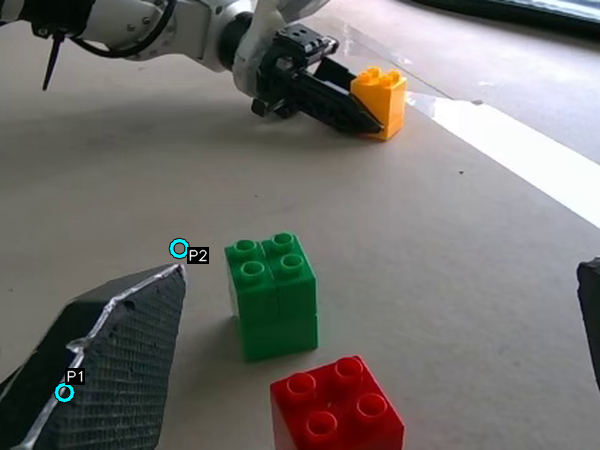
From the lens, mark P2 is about 30 cm away.
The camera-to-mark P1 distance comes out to 6 cm.
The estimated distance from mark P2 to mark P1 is 24 cm.
